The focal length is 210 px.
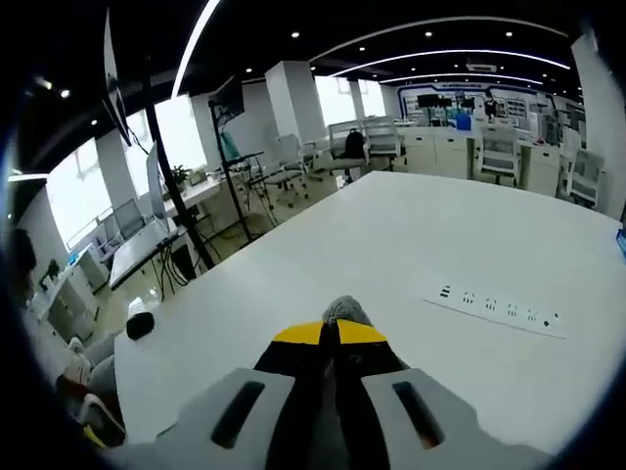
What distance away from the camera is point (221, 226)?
8.895 feet

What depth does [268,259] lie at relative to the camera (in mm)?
473

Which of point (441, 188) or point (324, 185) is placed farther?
point (324, 185)

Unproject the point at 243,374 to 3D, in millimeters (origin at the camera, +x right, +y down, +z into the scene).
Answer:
(-28, 52, 55)

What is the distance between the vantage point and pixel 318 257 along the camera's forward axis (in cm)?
44.5

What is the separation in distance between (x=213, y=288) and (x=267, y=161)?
179.36 inches

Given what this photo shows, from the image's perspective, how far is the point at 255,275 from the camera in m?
0.428

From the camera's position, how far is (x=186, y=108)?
3072mm

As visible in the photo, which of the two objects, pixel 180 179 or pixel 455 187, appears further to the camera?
pixel 180 179

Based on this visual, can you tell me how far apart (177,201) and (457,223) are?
83.2 cm

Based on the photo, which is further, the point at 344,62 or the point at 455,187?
the point at 344,62

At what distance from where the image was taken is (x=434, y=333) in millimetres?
227

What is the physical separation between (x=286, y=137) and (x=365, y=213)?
305.6 centimetres

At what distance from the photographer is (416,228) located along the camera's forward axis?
0.458 m

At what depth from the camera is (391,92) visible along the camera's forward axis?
551.9 centimetres

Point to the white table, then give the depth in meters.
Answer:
[412,245], 0.409 meters

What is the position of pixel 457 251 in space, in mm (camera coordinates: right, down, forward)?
(269, 47, 352)

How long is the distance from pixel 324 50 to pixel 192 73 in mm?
2779
